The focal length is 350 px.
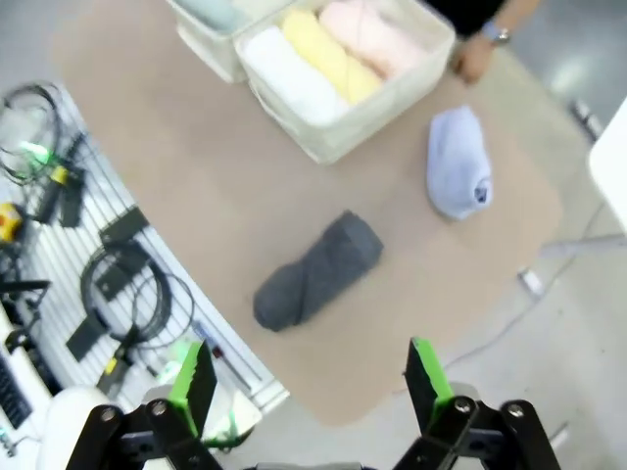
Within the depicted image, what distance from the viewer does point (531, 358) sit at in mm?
1419

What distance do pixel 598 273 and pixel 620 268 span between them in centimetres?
20.2

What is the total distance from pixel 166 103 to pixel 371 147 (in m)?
0.39

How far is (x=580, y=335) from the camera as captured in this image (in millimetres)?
1414

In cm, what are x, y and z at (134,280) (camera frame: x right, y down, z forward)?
(-38.9, 8.2, 70.2)

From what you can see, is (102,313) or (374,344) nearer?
(374,344)

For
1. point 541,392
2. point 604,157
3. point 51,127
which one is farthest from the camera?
point 541,392

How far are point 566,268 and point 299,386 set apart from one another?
5.104 ft

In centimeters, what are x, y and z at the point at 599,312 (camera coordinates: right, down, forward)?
(148.7, 36.7, 141.8)

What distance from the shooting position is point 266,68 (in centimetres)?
48.5

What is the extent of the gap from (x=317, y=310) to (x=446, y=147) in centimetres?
31.8

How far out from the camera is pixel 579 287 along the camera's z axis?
1435 mm

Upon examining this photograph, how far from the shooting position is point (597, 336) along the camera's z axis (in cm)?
140.8

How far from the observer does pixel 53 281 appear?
0.72m

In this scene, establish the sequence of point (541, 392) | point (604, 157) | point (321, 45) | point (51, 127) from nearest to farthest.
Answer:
point (321, 45) < point (604, 157) < point (51, 127) < point (541, 392)

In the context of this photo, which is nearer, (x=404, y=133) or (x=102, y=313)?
(x=404, y=133)

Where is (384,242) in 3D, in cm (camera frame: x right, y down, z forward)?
(11.0, 0.0, 55.8)

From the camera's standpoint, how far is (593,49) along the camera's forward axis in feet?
5.03

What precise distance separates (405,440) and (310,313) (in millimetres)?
1279

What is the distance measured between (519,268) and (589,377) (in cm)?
154.2

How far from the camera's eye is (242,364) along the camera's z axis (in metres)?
0.68

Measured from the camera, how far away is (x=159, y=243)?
0.71 meters

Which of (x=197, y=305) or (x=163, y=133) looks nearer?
(x=163, y=133)
